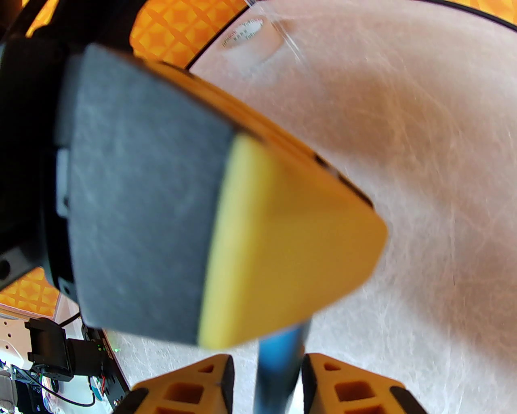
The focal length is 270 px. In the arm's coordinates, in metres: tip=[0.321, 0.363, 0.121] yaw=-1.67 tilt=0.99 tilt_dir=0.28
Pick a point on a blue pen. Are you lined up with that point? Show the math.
Blue pen: at (281, 374)
Where the gripper would land if it went straight down: (340, 341)
Offset right in the image ~ 0.010 m (as if seen from straight overhead; perspective puts the point's pixel left of the landing spot)
Offset up in the image ~ -0.005 m
Image right, in the arm's axes = (cos(yaw), sin(yaw)) = (cos(-1.67), sin(-1.67)) = (-0.099, -0.995)
Image up, in the arm's axes = (-sin(yaw), cos(yaw)) = (0.995, -0.099)
Move = offset right * image right + offset up * image up = 0.010 * (-0.099, -0.995) + (-0.005) * (0.995, -0.099) = (-0.006, -0.009) m
New position = tip + move = (0.321, 0.363) + (-0.006, -0.009) = (0.315, 0.354) m
Length of the move = sqrt((-0.006)**2 + (-0.009)**2) = 0.011 m
Lined up (within 0.02 m)? 0.011 < 0.02, so yes
